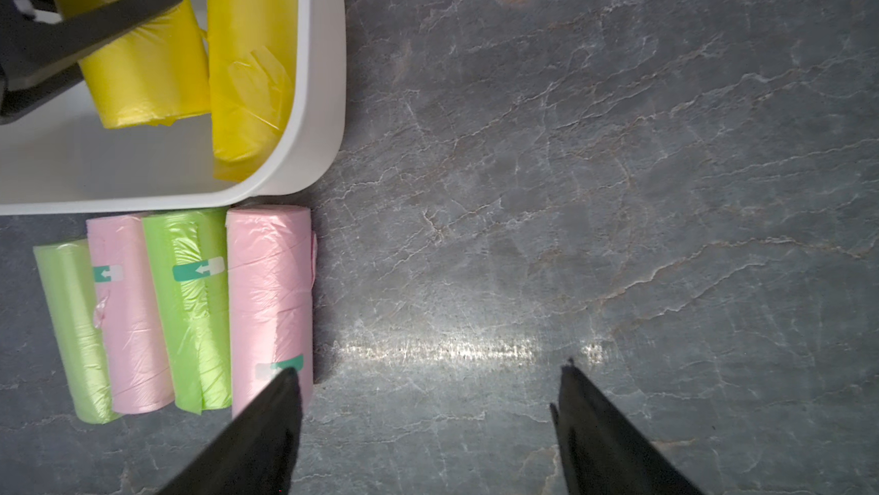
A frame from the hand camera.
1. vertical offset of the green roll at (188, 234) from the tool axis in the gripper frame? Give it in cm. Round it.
Down by 3 centimetres.
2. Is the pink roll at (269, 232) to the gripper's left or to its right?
Left.
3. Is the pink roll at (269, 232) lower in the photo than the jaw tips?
No.
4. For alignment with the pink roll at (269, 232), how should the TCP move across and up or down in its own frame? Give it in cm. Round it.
Left by 10 centimetres, then down by 2 centimetres.
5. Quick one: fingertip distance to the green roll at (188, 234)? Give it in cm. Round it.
20 centimetres.
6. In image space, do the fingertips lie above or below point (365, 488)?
Above.
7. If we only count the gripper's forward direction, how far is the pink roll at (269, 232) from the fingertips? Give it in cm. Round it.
11 centimetres.
